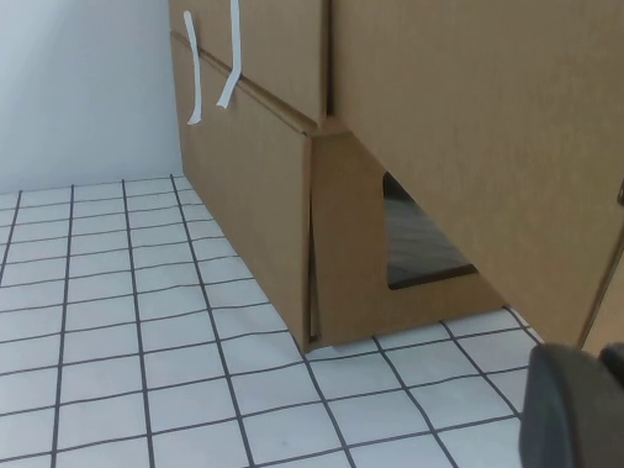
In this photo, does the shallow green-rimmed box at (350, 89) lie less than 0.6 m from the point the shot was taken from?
I can't find the shallow green-rimmed box in this picture.

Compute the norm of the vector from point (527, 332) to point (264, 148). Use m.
Roughly 0.201 m in a straight line.

